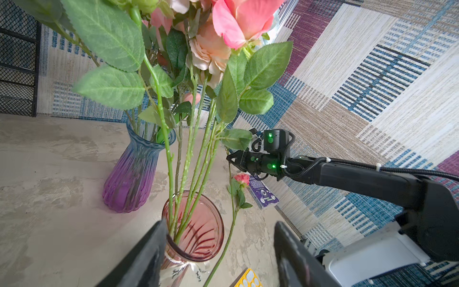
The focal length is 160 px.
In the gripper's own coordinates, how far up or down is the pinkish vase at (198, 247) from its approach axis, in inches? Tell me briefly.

It's 6.4 inches down in the gripper's frame.

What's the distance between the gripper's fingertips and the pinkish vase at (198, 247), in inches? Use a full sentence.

The gap between the jaw tips and the pinkish vase at (198, 247) is about 7.5 inches.

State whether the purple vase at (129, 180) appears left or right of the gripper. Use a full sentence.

To bring the tool in line with the purple vase at (129, 180), nudge it left.

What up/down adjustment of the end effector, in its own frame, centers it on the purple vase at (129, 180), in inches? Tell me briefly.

It's 5.9 inches down.

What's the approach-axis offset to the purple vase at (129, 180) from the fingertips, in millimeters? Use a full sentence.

To be level with the purple vase at (129, 180), the gripper must still advance 220 millimeters.

